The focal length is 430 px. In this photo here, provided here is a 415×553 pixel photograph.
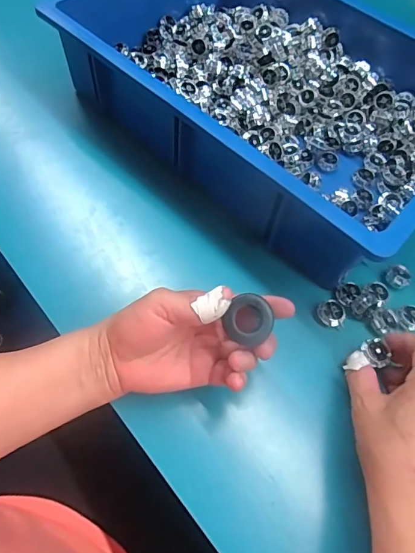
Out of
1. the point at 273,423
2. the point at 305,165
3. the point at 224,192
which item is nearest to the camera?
the point at 273,423

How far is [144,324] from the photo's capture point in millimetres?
327

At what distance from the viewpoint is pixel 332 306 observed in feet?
1.373

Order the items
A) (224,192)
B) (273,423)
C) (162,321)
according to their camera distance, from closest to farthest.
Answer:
(162,321), (273,423), (224,192)

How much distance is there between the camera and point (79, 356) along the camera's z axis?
33.5cm

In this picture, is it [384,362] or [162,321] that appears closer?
[162,321]

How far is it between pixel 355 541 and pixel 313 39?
538 millimetres

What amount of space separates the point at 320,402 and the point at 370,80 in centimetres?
42.0

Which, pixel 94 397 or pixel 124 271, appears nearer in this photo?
pixel 94 397

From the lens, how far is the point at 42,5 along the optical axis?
17.71 inches

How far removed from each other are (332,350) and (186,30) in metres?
0.450

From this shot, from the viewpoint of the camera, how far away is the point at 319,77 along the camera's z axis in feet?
1.771

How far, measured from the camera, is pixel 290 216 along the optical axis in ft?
1.258

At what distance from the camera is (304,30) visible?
1.778ft

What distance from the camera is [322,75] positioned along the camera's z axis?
21.24 inches

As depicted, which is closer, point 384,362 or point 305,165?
point 384,362

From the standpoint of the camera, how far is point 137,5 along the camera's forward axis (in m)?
0.552

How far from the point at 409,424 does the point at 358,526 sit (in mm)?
86

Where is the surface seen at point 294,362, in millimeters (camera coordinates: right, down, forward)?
(78, 76, 400)

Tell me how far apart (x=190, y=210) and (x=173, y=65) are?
228mm

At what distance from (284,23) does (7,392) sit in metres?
0.554

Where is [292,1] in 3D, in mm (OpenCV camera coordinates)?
(125, -404, 599)

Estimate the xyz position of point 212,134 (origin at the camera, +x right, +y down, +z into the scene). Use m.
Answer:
(0.005, -0.130, 0.383)
